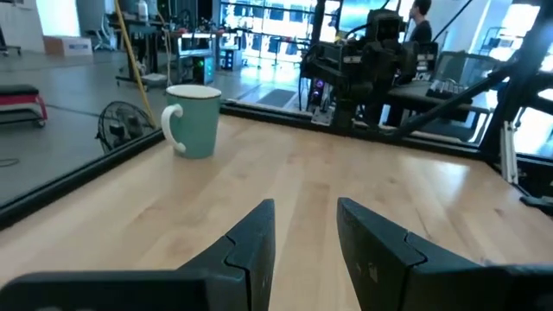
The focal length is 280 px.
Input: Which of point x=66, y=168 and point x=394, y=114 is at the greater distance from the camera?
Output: point x=66, y=168
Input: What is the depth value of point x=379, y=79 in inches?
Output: 22.4 in
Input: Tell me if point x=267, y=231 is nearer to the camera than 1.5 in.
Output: no
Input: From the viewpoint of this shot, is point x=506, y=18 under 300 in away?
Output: yes
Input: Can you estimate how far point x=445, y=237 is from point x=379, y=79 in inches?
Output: 12.9 in
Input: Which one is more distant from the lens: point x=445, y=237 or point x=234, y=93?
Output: point x=234, y=93
